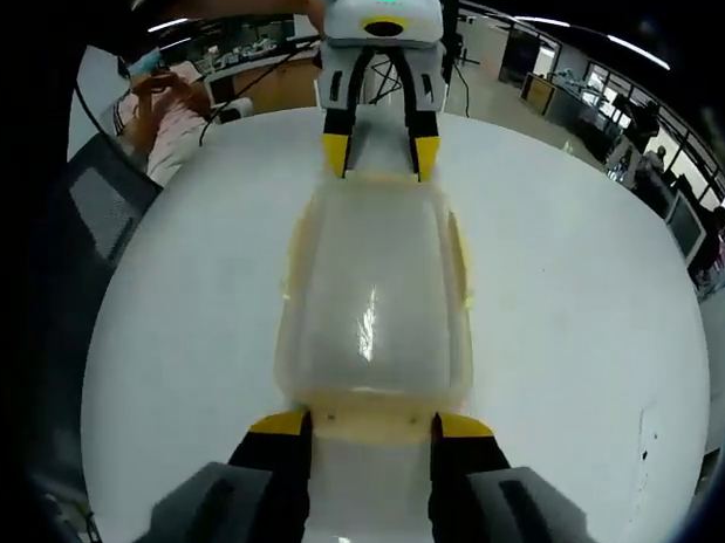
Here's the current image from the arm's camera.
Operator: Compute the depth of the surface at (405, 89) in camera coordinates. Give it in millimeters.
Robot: 154 mm
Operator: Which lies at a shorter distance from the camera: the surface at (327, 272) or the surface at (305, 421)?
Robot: the surface at (305, 421)
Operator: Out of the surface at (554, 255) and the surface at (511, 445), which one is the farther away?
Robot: the surface at (554, 255)
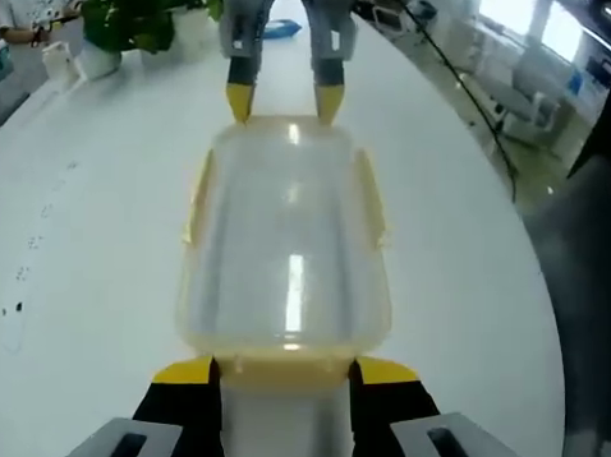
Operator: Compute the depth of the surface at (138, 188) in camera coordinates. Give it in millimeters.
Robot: 249 mm
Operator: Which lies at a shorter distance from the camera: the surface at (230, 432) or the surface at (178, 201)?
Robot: the surface at (230, 432)
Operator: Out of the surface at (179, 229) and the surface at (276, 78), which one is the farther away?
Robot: the surface at (276, 78)
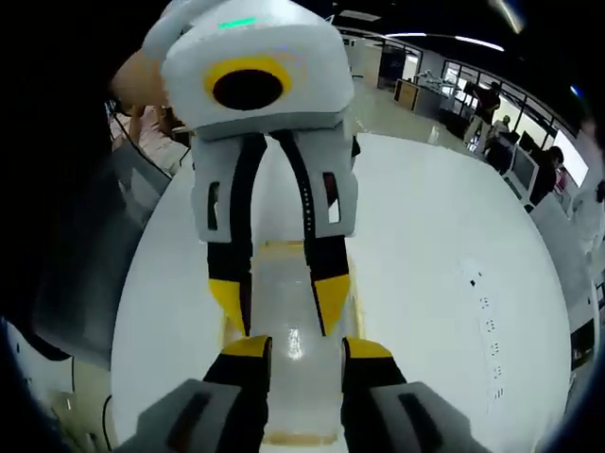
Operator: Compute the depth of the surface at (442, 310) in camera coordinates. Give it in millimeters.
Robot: 220 mm
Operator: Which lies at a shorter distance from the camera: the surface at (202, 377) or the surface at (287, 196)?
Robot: the surface at (202, 377)
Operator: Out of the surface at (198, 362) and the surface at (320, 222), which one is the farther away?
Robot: the surface at (198, 362)
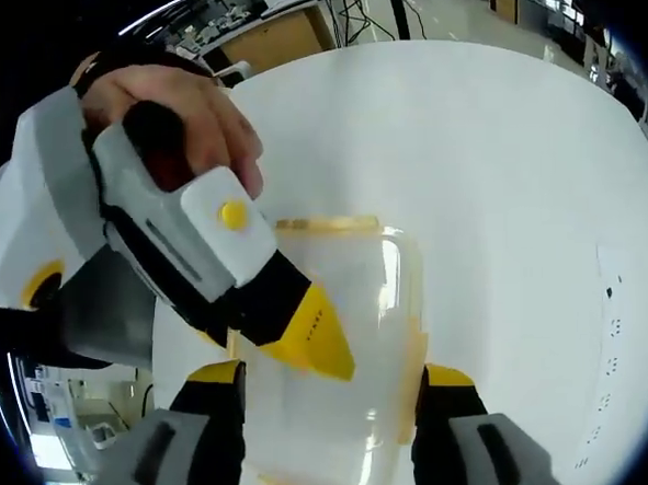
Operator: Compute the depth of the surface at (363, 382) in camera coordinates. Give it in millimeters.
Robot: 159 mm
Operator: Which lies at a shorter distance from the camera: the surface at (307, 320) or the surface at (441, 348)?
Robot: the surface at (307, 320)
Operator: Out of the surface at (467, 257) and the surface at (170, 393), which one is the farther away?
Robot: the surface at (170, 393)
